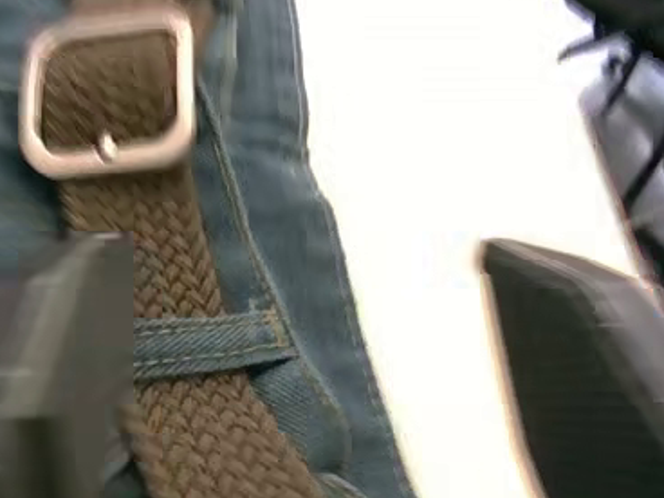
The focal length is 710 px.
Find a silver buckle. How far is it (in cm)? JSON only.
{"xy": [138, 156], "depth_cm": 15.3}
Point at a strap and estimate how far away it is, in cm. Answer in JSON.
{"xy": [235, 493], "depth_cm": 11.9}
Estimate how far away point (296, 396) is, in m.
0.147
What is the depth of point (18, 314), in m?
0.067
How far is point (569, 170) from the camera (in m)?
0.266
